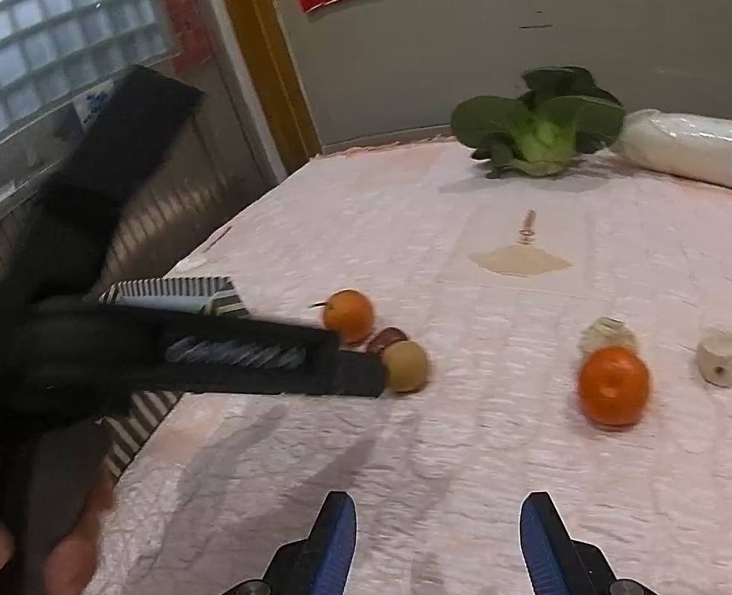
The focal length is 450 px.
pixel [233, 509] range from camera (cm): 20.5
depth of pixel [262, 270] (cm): 43.1
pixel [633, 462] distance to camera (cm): 15.6
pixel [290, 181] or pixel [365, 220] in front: pixel [365, 220]
